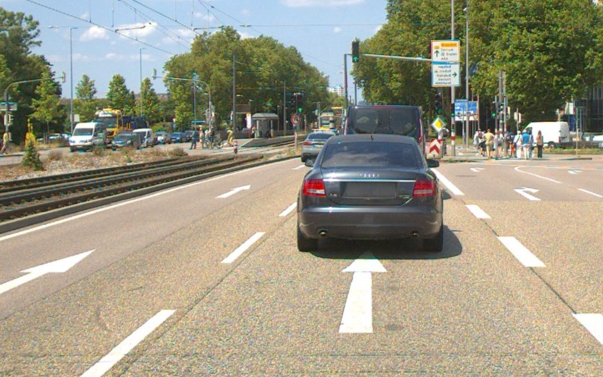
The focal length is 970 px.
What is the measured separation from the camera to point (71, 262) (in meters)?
11.6

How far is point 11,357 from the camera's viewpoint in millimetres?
6919

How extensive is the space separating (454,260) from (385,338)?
4.36 metres

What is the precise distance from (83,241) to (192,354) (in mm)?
7027

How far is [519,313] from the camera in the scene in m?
8.18

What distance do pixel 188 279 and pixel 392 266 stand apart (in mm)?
2304

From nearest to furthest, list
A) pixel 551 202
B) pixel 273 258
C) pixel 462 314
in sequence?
pixel 462 314
pixel 273 258
pixel 551 202

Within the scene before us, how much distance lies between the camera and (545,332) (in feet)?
24.2

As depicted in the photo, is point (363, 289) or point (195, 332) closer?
point (195, 332)

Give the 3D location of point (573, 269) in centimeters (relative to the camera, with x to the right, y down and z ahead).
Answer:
(301, 87, 1058)

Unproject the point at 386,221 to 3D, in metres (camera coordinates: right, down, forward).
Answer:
(1.00, 0.37, 11.34)

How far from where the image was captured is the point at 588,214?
1739 centimetres

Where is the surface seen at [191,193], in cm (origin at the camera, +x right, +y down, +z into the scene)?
(-259, 10, 2348)

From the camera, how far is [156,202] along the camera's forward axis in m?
20.9

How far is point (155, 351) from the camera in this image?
22.6ft

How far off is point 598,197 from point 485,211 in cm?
524

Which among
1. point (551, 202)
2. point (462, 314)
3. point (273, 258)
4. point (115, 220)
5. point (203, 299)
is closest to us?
point (462, 314)

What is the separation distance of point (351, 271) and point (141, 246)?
3605 millimetres

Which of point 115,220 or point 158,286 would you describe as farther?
point 115,220

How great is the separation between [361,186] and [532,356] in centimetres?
509

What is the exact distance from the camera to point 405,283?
32.6 ft

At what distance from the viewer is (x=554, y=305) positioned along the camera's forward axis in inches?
332

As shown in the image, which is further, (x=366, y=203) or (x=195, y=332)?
(x=366, y=203)
